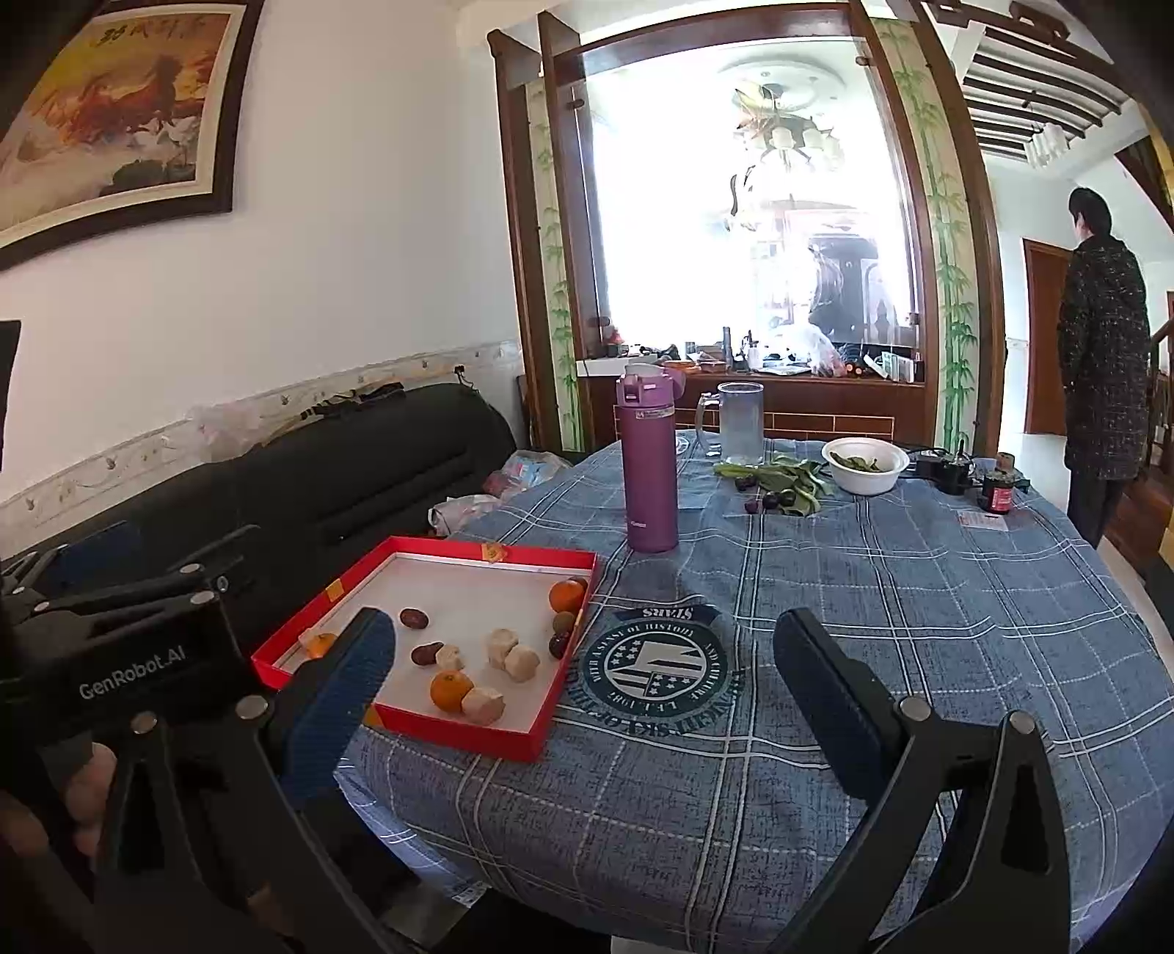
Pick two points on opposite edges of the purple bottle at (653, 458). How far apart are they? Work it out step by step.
Physical size ≈ 6.0 cm
Endpoints: (622, 457), (675, 459)
Size in the image = √((675 − 622)² + (459 − 457)²) = 53 px
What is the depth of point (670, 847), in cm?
18.4
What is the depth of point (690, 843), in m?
0.184
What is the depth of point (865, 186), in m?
1.043
